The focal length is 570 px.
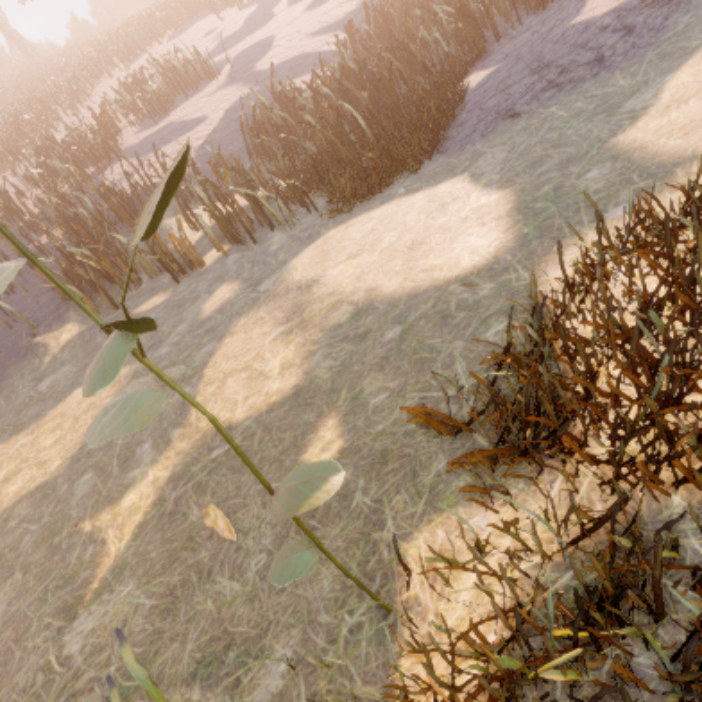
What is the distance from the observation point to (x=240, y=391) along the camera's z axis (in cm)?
603

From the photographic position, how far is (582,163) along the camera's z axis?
18.3 feet

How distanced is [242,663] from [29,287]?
12.8 meters

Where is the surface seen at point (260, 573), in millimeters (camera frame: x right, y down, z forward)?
(-590, 1478, 3727)

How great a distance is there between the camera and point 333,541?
3.57m

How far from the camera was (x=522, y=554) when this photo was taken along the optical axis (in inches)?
109

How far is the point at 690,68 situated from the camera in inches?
231

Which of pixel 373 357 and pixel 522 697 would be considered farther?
pixel 373 357

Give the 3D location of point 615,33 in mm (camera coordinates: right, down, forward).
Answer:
(3656, -4353, 8002)

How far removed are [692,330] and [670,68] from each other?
4.49m

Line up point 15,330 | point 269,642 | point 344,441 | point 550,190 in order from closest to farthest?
point 269,642, point 344,441, point 550,190, point 15,330

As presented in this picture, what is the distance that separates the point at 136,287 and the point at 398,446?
9.34 m

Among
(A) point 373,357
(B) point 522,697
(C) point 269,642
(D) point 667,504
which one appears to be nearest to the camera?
(B) point 522,697

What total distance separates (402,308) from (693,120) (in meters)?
3.05

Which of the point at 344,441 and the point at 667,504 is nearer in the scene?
the point at 667,504

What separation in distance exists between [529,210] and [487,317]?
62.4 inches

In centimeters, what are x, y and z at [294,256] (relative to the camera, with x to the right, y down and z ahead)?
(-79, -133, 845)

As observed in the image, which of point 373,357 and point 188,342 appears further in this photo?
point 188,342

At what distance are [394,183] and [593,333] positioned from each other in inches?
216

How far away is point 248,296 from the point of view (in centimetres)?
828

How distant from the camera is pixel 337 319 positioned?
6.03m

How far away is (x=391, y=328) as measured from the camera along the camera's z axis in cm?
524

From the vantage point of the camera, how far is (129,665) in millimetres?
2624
